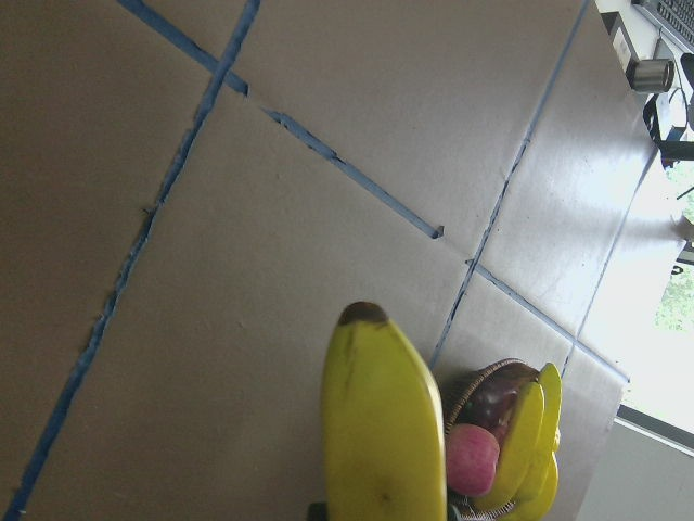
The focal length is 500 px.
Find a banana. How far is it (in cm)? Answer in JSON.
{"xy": [380, 401], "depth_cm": 13.4}
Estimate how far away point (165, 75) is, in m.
0.336
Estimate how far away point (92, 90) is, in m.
0.310
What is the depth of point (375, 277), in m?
0.521
